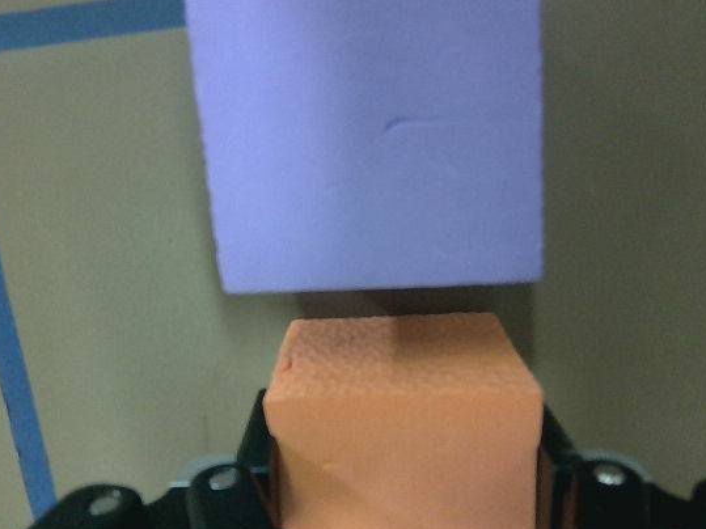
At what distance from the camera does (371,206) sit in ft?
0.37

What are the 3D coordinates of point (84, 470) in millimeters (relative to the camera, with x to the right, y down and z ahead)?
(-87, 67, 198)

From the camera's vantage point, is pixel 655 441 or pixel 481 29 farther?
pixel 655 441

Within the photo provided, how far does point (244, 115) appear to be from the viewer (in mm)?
111

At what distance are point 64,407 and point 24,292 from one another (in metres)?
0.04

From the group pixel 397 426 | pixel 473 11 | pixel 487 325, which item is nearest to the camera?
pixel 473 11

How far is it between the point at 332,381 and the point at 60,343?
0.338 ft

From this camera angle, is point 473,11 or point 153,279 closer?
point 473,11

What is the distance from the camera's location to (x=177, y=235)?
17.8 cm

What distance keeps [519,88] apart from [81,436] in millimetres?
169

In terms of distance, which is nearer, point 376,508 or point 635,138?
point 376,508

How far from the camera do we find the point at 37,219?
0.18 meters

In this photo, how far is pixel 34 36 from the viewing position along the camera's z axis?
0.17 metres

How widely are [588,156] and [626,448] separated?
0.09 meters

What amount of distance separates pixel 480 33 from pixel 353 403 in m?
0.07

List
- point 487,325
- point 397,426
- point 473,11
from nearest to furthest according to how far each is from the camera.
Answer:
1. point 473,11
2. point 397,426
3. point 487,325

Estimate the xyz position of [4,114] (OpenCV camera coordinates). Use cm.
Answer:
(-9.9, -4.3, 17.4)

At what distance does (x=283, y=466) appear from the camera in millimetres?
129

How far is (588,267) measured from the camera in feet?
0.56

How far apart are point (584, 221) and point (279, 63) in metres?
0.10

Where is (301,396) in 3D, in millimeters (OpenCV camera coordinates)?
(-11, 27, 126)

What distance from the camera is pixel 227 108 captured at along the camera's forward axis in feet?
0.36

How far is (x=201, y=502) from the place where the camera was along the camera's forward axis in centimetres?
10.2
